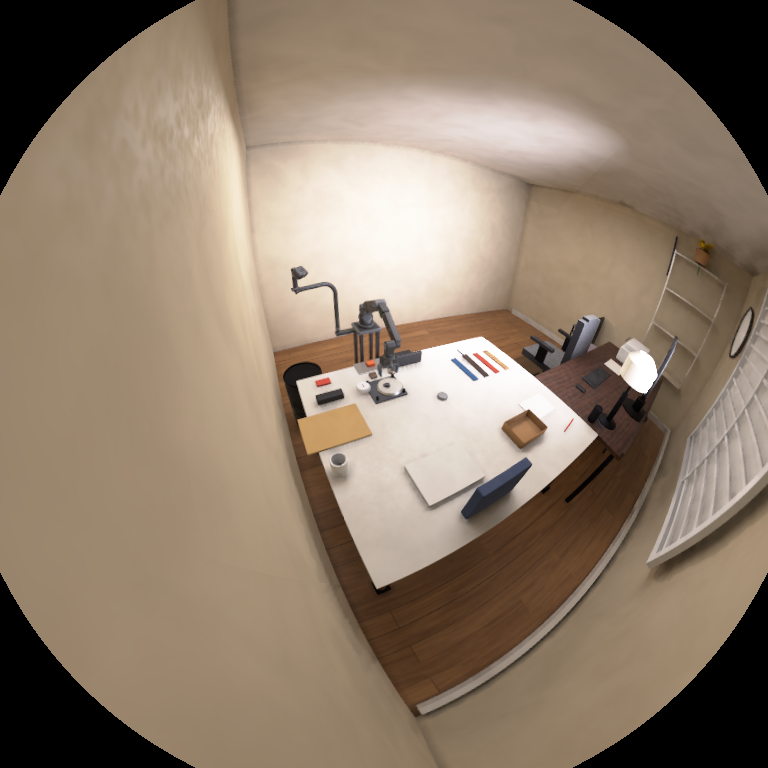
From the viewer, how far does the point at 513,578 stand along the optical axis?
1267mm

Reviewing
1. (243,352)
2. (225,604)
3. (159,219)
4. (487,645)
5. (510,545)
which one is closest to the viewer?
(225,604)

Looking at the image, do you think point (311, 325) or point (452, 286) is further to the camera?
point (452, 286)

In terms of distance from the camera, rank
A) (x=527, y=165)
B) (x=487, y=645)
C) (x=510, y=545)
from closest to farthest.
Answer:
1. (x=487, y=645)
2. (x=510, y=545)
3. (x=527, y=165)

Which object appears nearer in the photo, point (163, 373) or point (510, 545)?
point (163, 373)

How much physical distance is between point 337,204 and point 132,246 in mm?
3074

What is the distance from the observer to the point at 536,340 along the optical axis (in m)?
2.316

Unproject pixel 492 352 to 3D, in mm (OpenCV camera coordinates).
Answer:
(922, -268, 2049)

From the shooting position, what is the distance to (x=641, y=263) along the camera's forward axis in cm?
201.2

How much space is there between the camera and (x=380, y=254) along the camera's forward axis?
3.120 meters

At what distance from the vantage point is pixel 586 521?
1503mm

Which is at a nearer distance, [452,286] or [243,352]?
[243,352]

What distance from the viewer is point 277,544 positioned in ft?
1.461

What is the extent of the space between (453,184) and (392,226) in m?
1.179

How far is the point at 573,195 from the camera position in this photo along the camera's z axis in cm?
253.3

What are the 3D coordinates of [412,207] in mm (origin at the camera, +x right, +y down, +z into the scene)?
(377, -2337, 2848)

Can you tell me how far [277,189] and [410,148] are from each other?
1731 millimetres

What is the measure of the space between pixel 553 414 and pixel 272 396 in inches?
74.08

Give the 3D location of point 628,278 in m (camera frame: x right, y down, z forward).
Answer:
(3.543, -1.529, 2.301)

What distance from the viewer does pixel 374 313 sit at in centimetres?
365.3

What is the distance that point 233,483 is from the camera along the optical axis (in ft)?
1.127

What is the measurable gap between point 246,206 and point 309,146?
1069 millimetres

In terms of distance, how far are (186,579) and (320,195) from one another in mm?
3245
